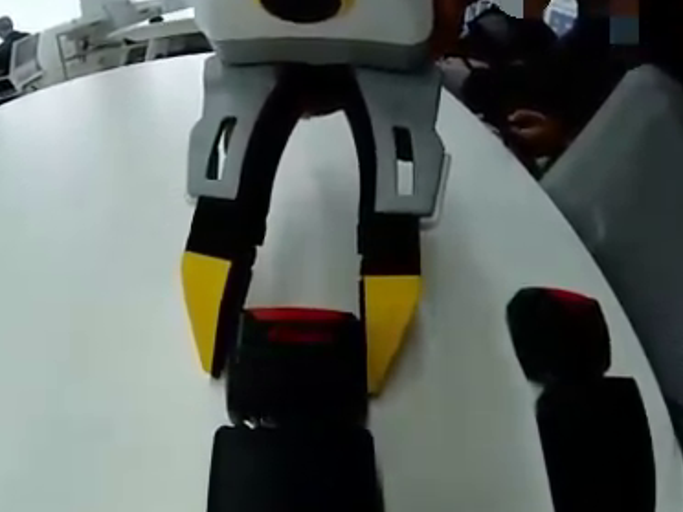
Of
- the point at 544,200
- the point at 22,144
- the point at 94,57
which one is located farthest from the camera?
the point at 94,57

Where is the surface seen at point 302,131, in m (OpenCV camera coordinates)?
(-0.032, -0.116, 0.347)

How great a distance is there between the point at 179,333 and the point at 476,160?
0.298m

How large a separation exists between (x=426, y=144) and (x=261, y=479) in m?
0.126

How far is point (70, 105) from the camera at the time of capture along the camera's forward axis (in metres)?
0.458

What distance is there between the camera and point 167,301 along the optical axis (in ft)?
0.586

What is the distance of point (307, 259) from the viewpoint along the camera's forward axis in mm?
211

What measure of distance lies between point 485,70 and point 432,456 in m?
1.138

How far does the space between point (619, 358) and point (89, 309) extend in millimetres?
304

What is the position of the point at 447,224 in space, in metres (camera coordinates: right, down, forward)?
(0.070, -0.023, 0.254)

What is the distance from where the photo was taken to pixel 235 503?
0.287ft

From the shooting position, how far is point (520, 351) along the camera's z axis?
170 millimetres

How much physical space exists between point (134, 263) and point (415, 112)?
16.4 centimetres

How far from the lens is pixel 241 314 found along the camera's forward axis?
141mm

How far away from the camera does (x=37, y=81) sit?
2.731 m

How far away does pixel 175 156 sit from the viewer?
29.8 cm

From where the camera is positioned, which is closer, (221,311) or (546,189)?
(221,311)

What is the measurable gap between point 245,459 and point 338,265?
0.416 ft

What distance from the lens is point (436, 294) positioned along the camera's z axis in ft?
0.663

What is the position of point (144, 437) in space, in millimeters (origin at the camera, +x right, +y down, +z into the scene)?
(-76, 68, 125)

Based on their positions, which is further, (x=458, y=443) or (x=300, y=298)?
(x=300, y=298)

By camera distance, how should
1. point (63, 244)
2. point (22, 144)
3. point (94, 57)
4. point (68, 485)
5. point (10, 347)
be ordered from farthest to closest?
point (94, 57), point (22, 144), point (63, 244), point (10, 347), point (68, 485)

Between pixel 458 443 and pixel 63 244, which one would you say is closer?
pixel 458 443
